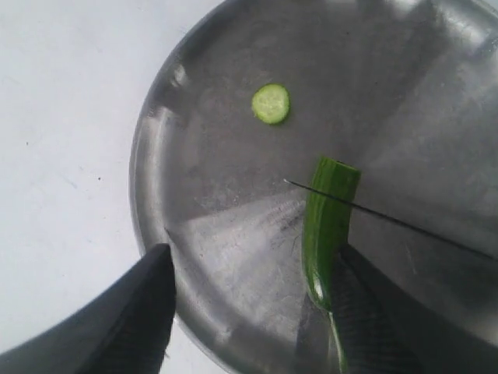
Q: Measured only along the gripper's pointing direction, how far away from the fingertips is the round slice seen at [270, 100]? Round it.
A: 13cm
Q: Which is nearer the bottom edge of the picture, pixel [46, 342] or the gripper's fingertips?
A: Pixel [46, 342]
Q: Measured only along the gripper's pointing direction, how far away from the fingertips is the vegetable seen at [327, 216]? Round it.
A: 8cm
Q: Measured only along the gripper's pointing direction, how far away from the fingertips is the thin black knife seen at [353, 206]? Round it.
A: 10cm
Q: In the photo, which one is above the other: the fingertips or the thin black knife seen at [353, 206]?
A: The thin black knife seen at [353, 206]
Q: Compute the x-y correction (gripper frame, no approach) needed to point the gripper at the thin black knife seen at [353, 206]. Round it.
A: Right by 6cm and down by 3cm
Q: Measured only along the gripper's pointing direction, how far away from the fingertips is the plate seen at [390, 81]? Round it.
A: 14cm
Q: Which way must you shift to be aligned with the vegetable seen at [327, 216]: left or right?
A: Right
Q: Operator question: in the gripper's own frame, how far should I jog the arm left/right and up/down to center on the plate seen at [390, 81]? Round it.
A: Right by 9cm and up by 4cm
